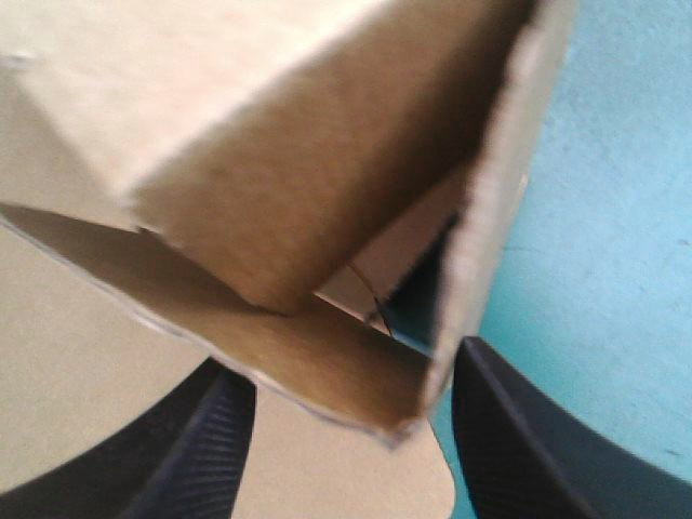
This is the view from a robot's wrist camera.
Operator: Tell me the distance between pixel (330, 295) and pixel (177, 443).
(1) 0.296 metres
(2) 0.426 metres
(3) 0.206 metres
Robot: (3)
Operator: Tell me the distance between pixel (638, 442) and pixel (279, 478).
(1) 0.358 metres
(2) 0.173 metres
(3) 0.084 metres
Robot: (2)
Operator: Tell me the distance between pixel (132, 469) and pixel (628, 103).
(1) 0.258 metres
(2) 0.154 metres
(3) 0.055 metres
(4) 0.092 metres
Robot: (1)
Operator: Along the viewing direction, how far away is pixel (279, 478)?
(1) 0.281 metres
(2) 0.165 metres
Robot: (1)
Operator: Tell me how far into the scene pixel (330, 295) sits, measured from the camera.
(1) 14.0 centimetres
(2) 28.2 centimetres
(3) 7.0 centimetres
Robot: (2)
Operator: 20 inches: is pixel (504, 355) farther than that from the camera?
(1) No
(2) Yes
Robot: (1)
